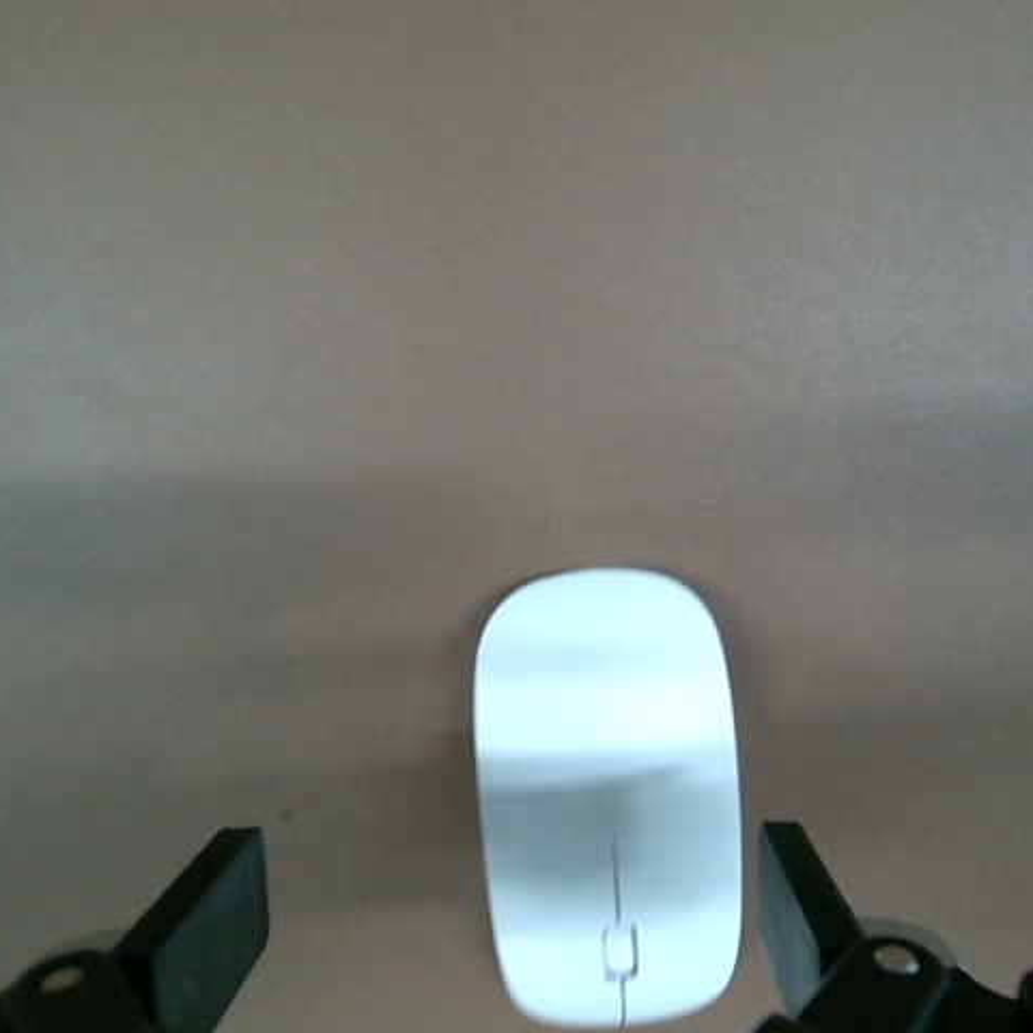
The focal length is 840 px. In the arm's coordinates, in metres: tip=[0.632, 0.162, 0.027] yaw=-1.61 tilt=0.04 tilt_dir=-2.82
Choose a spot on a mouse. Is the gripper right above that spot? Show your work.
Mouse: pixel (607, 747)
Spot straight below the gripper: (519, 804)
Error right in the image ≈ 0.019 m
Error up in the image ≈ 0.012 m
Image right, in the arm's axes = (cos(yaw), sin(yaw)) = (cos(-1.61), sin(-1.61)) = (-0.039, -0.999)
Image up, in the arm's axes = (-sin(yaw), cos(yaw)) = (0.999, -0.039)
Move = error right × image right + error up × image up = 0.019 × (-0.039, -0.999) + 0.012 × (0.999, -0.039) = (0.011, -0.019) m
Target = tip + move = (0.632, 0.162) + (0.011, -0.019) = (0.643, 0.143) m
Length of the move = √(0.011² + (-0.019)²) = 0.022 m
Lined up (within 0.02 m)? 0.022 ≥ 0.02, so no
